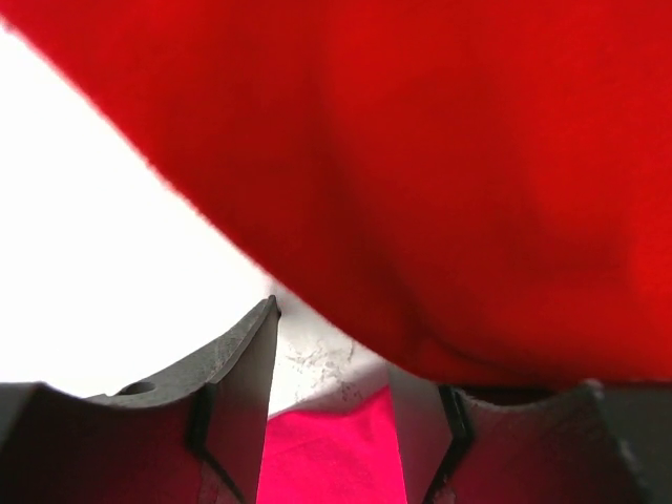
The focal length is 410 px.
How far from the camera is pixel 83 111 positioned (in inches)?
5.40

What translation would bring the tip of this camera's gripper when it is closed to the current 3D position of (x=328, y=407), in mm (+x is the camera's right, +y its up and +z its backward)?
(0, -41, -15)

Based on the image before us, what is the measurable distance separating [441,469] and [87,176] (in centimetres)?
14.2

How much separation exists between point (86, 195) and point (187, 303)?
0.052 meters

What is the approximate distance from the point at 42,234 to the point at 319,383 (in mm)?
117

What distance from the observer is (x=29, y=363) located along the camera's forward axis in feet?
0.526

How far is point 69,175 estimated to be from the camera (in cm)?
14.2

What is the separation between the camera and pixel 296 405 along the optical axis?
0.540 feet

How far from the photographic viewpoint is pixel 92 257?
149 millimetres

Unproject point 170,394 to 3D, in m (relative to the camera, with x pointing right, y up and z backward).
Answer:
(-0.028, -0.024, -0.069)

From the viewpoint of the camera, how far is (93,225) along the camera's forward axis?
0.481ft

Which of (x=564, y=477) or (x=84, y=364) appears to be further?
(x=84, y=364)

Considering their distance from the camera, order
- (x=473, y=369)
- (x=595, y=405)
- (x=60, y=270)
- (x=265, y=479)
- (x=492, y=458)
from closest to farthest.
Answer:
(x=595, y=405) < (x=492, y=458) < (x=473, y=369) < (x=60, y=270) < (x=265, y=479)

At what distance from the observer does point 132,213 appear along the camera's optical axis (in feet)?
0.477

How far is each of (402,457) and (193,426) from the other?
6.8 centimetres

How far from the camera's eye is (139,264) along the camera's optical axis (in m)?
0.150

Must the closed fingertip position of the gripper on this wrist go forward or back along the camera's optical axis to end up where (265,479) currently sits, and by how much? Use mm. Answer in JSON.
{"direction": "forward", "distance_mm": 24}

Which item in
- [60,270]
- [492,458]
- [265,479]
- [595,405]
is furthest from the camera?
[265,479]

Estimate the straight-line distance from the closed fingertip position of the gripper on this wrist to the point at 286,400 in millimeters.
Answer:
45

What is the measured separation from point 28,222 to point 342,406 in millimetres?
136

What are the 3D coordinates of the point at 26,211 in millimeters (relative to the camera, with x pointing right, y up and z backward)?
(-110, 15, -145)

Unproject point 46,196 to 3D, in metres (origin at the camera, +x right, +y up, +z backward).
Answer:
(-0.102, 0.020, -0.144)

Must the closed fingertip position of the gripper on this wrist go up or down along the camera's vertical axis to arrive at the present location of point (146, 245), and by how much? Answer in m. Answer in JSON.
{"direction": "up", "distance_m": 0.024}

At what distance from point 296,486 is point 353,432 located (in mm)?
37

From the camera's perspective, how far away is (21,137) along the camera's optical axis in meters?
0.139

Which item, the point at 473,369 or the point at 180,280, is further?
the point at 180,280

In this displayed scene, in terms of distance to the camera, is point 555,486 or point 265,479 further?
point 265,479
